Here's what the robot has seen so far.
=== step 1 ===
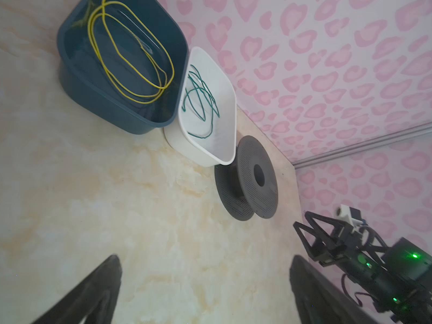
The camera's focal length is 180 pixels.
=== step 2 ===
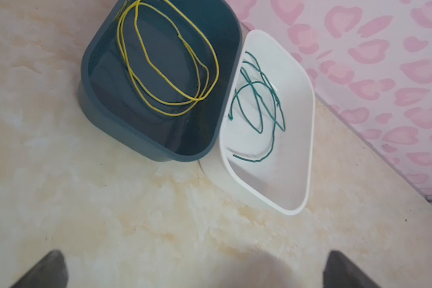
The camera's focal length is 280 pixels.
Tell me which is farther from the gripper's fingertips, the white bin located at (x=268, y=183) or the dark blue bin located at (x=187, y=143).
white bin
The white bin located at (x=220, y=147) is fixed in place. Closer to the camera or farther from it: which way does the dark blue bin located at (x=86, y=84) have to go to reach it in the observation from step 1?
farther
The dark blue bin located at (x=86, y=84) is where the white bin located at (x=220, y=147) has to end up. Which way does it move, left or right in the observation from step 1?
left
